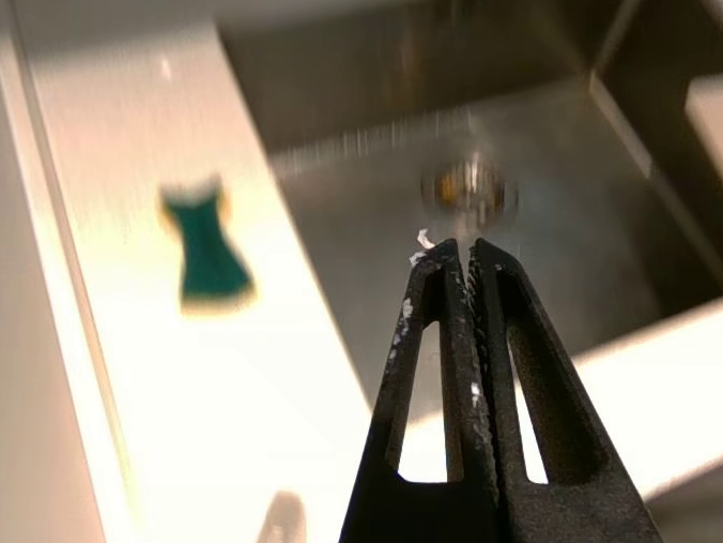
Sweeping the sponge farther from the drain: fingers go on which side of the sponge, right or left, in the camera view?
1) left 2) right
2)
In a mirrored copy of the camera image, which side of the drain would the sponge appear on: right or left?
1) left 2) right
2)
